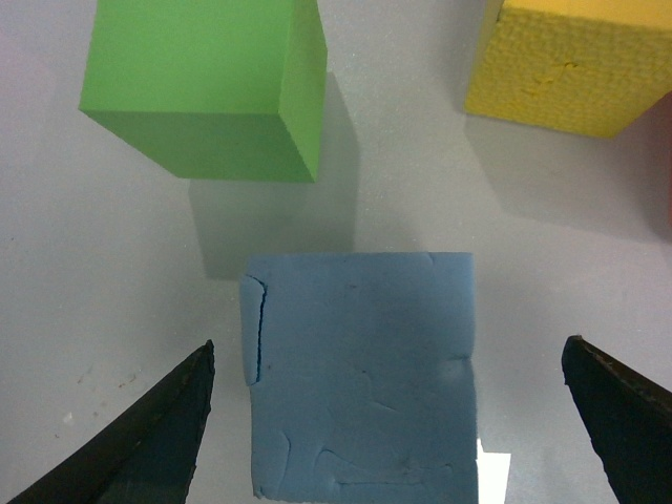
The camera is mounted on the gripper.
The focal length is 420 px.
### How far vertically does the steel-blue block at [362, 372] sit from the gripper's forward line, in the gripper's own frame in cm?
down 0.7

